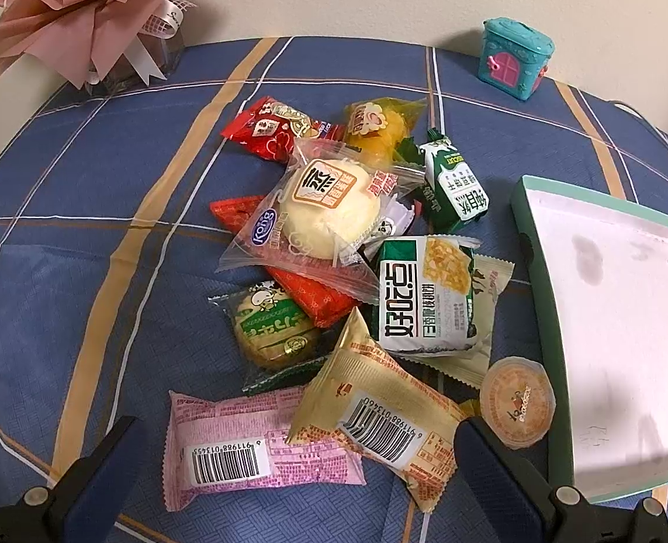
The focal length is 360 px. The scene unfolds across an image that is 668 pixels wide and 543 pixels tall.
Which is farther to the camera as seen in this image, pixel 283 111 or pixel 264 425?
pixel 283 111

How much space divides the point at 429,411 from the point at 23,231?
1.348ft

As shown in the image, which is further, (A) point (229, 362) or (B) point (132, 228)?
(B) point (132, 228)

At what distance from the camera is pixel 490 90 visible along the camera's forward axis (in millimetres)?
380

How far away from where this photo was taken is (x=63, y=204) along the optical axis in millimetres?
292

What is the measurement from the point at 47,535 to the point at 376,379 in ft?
0.43

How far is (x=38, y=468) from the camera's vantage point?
164 millimetres

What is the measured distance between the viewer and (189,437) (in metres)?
0.16

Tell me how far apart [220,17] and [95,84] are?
8.26 inches

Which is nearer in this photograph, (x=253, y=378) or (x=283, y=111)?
(x=253, y=378)

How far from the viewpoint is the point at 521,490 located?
6.3cm

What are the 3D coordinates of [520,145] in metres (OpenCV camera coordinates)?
(0.194, -0.135, 0.324)

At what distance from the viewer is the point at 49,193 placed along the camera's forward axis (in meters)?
0.30

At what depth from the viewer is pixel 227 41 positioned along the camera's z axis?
1.527ft

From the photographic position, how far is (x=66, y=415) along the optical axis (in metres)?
0.19

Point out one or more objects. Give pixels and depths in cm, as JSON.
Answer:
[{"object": "jelly cup", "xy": [518, 403], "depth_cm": 16.3}, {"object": "worktop", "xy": [68, 277], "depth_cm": 24.5}]

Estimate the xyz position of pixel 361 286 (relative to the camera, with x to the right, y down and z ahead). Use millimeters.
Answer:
(14, 7, 187)

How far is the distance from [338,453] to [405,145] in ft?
0.70
